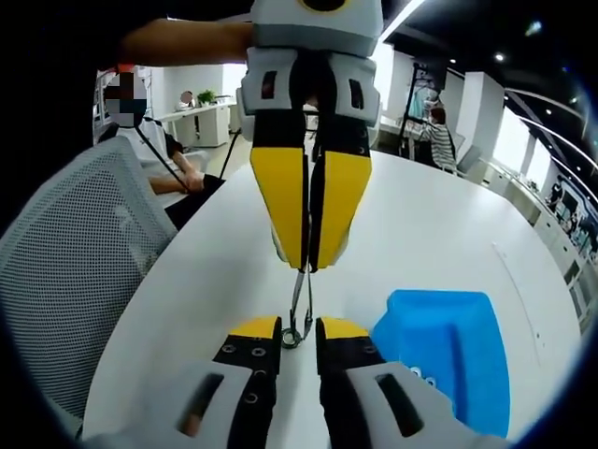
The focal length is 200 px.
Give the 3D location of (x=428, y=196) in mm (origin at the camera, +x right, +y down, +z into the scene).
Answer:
(301, -74, 389)

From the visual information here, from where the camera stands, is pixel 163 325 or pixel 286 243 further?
pixel 163 325

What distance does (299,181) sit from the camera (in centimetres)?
7.3

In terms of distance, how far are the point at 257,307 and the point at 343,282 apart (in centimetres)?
9.0

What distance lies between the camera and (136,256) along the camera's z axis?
18.1 cm

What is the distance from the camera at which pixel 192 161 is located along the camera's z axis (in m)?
0.863

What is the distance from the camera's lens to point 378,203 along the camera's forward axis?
33.4 cm

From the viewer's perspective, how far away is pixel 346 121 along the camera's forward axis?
8.1 centimetres

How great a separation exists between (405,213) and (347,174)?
29.6cm

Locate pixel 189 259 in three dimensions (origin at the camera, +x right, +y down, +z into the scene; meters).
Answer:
(-0.127, 0.035, 0.200)

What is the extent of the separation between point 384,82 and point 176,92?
4211mm

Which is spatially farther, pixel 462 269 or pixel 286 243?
pixel 462 269

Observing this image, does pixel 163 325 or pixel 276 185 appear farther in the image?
pixel 163 325

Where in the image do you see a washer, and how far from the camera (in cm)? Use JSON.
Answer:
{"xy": [291, 338], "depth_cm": 14.6}

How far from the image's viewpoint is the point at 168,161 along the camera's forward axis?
687mm

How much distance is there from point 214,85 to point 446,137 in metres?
4.062

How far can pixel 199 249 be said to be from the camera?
0.701 feet

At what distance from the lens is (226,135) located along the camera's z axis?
10.074ft
